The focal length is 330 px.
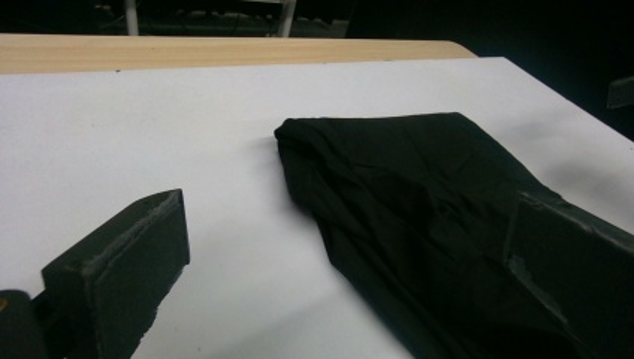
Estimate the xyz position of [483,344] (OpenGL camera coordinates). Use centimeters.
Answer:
(8.4, -8.4, -16.3)

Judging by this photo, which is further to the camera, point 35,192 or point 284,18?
point 284,18

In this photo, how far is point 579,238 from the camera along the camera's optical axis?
0.068 metres

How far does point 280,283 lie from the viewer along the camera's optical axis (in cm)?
16.9

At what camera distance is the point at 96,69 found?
0.276 m

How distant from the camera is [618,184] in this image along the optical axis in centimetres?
34.7

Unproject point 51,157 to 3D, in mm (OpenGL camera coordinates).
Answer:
(-150, 12, -182)

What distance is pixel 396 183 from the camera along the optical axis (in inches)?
7.67

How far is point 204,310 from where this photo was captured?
0.149 m

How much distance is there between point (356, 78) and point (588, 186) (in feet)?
0.863

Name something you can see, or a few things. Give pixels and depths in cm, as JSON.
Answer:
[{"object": "cloth", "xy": [417, 217], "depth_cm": 18.7}]

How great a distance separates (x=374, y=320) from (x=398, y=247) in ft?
0.133

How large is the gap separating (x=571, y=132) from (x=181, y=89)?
0.461 metres

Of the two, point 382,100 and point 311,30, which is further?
point 311,30

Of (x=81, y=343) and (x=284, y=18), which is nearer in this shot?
(x=81, y=343)

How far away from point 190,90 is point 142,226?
8.53 inches

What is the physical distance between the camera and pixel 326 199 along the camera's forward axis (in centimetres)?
19.2

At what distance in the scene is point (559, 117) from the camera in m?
0.436
